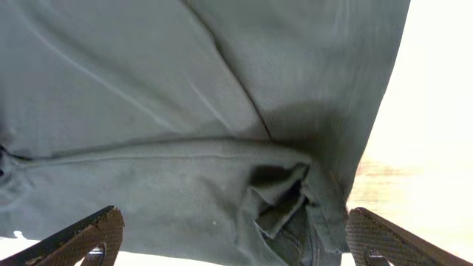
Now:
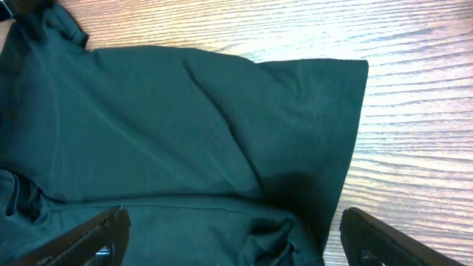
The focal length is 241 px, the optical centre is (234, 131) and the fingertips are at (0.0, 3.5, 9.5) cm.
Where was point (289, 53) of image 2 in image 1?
out of view
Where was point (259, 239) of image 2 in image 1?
[262, 190]
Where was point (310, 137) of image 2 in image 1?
[330, 51]
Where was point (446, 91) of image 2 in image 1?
out of view
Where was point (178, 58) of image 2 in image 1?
out of view
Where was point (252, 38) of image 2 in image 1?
out of view
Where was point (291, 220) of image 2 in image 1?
[305, 165]
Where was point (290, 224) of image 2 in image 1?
[304, 170]
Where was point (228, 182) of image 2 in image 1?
[218, 119]
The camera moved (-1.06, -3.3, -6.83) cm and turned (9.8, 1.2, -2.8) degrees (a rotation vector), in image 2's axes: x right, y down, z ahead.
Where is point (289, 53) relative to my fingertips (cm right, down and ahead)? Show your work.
Same point in image 1: out of view, so can't triangulate
Depth ≈ 26.3 cm
Right of the camera = (x - centre x) × depth / focal length = (289 - 234) × 26.3 / 241 = 6.0 cm
Down from the camera = (y - centre y) × depth / focal length = (53 - 131) × 26.3 / 241 = -8.5 cm
Offset = (right, down, depth) - fingertips = (6.0, -8.5, 26.3) - (0.0, 3.5, 9.5) = (6.0, -12.0, 16.8) cm
Between the fingers? no
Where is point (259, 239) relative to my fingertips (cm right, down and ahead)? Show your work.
Same point in image 1: (262, 190)
Lens distortion: small
Corrected for the turn = (262, 190) rotated by (-9.8, -1.2, 2.8) degrees = (254, 237)
Disparity in x = 254 - 259 = -5 px, too small to triangulate
Depth ≈ 25.9 cm
Right of the camera = (x - centre x) × depth / focal length = (259 - 234) × 25.9 / 241 = 2.7 cm
Down from the camera = (y - centre y) × depth / focal length = (239 - 131) × 25.9 / 241 = 11.6 cm
Offset = (right, down, depth) - fingertips = (2.7, 11.6, 25.9) - (0.0, 3.5, 9.5) = (2.7, 8.1, 16.4) cm
Between the fingers? no
